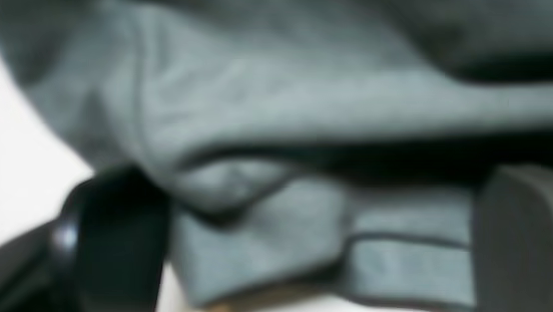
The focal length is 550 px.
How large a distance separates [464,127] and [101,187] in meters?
0.059

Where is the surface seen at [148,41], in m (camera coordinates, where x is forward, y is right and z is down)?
(0.107, -0.023, -0.021)

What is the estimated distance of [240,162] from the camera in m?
0.101

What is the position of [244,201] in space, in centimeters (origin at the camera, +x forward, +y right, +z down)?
(10.4, -0.6, 0.9)

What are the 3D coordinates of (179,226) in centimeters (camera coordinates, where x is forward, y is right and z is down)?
(10.8, -1.9, 1.4)

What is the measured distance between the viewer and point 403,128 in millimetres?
93

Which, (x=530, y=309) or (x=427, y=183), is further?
(x=427, y=183)

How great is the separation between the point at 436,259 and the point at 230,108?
0.047 metres

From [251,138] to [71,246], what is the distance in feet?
0.117

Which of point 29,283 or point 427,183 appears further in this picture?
point 427,183

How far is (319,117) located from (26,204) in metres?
0.083

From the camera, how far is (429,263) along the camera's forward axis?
0.328ft

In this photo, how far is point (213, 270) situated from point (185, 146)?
0.024 metres

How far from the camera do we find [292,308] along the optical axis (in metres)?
0.123

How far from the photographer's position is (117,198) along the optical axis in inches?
3.50

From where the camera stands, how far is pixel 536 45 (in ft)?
0.280

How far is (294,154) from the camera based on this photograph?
0.331ft

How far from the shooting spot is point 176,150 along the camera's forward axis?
0.325 ft

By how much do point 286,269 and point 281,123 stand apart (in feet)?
0.089

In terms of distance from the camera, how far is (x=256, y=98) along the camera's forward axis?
99 millimetres
